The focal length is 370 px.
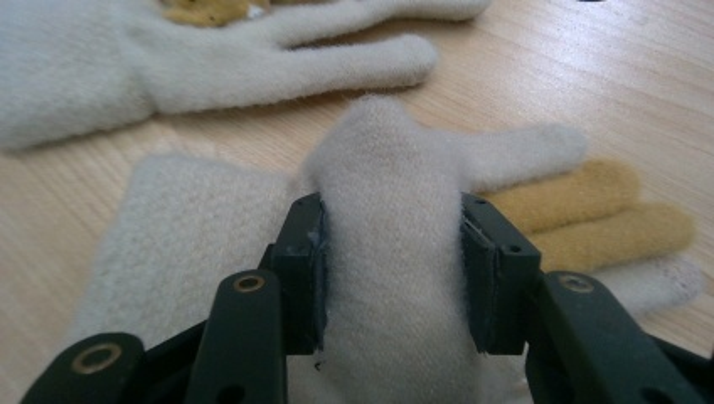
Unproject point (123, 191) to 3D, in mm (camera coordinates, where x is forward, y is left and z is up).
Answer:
(124, 79, 4)

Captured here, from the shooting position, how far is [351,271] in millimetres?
82

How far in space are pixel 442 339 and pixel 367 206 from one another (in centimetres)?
3.3

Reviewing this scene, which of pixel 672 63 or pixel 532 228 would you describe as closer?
pixel 532 228

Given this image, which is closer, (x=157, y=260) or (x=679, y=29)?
(x=157, y=260)

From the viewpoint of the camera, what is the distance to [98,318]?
0.307 feet

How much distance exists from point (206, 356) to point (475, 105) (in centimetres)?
13.2

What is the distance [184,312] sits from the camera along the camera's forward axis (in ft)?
0.287

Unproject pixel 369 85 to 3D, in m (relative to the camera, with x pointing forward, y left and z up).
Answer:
(0.138, -0.005, 0.044)

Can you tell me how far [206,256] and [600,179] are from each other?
0.358ft

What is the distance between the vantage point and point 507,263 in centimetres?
6.9

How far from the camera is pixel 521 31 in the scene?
16.6 centimetres

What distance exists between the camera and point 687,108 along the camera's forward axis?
15.2cm

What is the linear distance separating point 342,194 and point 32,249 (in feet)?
0.337

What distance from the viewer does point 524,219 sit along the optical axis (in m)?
0.097

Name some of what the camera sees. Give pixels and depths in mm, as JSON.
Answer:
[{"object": "fuzzy cream knit glove", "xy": [396, 253], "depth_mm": 81}]

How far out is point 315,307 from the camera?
7.2 centimetres

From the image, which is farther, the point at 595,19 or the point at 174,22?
the point at 595,19
